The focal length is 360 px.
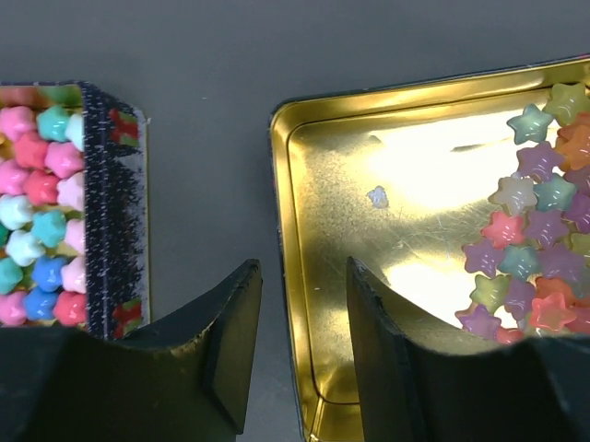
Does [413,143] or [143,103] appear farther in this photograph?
[143,103]

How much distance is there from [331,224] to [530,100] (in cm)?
12.6

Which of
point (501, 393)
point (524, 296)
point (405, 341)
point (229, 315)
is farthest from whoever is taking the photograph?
point (524, 296)

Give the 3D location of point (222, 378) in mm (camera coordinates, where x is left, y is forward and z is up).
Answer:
(18, 84, -37)

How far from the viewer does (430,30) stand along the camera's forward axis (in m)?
0.204

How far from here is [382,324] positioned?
8.1cm

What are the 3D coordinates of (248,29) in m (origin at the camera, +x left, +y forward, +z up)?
(0.032, 0.221, 0.119)

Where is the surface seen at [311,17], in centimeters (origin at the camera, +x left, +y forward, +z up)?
(-0.7, 21.5, 12.2)

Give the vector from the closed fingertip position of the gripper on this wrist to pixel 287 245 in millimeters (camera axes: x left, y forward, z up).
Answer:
(8, 41, 7)

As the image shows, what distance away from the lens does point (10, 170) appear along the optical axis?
9.08 inches

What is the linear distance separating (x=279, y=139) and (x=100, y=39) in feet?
0.494

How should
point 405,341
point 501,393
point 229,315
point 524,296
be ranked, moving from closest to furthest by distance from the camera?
point 501,393, point 405,341, point 229,315, point 524,296

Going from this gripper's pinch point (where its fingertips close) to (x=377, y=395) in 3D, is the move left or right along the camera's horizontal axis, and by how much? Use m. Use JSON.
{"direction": "right", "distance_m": 0.018}

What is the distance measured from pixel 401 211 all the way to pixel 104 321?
0.572ft

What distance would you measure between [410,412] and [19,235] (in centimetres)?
26.5

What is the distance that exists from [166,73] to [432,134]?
0.557 feet

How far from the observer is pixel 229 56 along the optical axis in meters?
0.223

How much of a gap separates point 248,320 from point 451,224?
135 mm

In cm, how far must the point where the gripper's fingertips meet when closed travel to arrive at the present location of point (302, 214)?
6.9

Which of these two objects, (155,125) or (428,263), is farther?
(155,125)

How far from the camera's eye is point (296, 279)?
20.3 centimetres

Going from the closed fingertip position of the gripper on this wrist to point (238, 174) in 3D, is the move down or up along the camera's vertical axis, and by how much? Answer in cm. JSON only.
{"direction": "up", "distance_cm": 4.9}

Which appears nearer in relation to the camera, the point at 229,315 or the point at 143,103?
the point at 229,315

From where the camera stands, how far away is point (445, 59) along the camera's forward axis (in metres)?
0.203

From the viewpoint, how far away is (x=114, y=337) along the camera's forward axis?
200mm

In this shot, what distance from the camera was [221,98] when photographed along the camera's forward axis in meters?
0.225

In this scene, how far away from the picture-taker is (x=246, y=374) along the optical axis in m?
0.116
